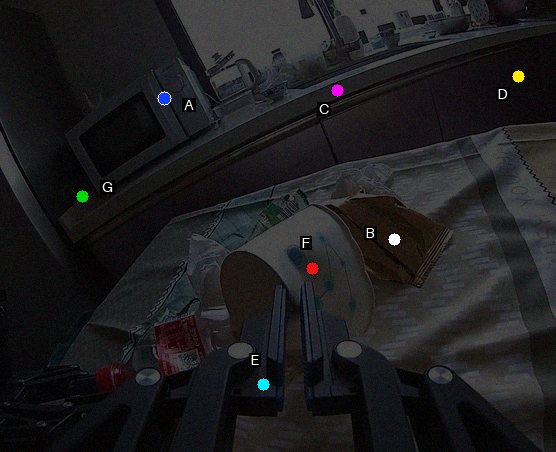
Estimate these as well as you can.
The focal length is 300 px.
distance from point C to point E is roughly 708 millimeters
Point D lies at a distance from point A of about 1202 millimeters.
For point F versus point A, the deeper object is point A.
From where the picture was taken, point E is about 71 millimeters away.
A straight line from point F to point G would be 970 millimeters long.
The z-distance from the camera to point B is 221 millimeters.
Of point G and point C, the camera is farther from point G.
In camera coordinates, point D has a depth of 691 millimeters.
